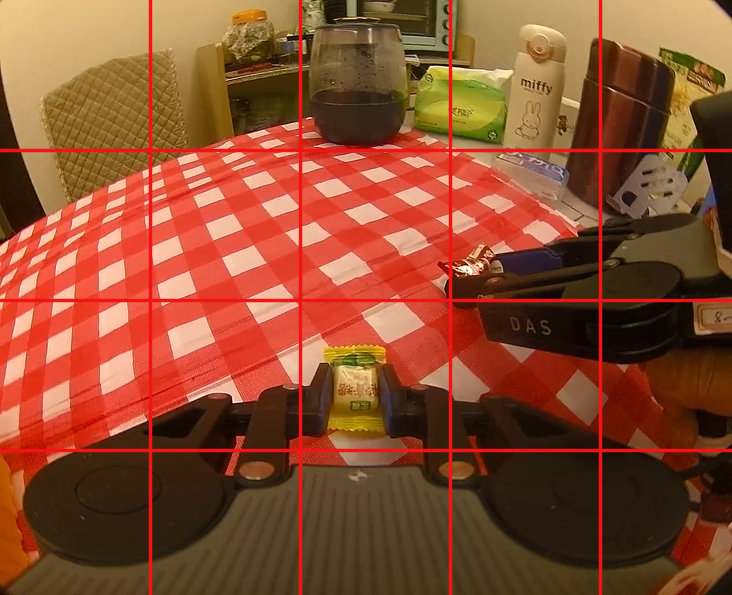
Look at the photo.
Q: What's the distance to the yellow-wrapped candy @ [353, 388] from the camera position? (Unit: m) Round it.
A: Estimated at 0.14 m.
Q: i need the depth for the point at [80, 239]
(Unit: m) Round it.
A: Somewhere near 0.28 m.
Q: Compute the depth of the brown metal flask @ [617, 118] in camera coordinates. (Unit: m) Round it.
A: Roughly 0.25 m.
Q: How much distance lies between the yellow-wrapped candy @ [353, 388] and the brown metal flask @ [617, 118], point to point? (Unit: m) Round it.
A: approx 0.38 m
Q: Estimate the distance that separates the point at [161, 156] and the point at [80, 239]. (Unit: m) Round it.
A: Roughly 0.72 m in a straight line.
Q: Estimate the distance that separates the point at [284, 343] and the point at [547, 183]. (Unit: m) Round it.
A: ~0.30 m
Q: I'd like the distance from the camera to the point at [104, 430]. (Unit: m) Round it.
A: It's about 0.14 m away.
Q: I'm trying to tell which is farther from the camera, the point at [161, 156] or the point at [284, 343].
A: Probably the point at [161, 156].
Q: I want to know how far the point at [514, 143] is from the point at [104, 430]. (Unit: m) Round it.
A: Somewhere around 0.49 m.
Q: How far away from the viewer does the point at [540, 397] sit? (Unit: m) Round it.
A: 0.16 m, roughly.
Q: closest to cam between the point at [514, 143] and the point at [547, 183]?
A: The point at [547, 183] is nearer.
